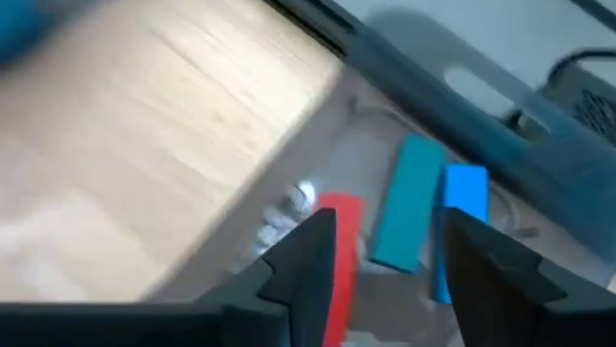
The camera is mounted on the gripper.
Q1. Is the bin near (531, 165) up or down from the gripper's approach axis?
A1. Down

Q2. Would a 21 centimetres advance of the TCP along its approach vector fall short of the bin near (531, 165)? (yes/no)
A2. No

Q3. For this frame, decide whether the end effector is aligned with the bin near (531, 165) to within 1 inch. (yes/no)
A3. No

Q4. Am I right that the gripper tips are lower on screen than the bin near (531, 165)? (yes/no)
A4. Yes

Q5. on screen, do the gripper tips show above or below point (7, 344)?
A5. Above

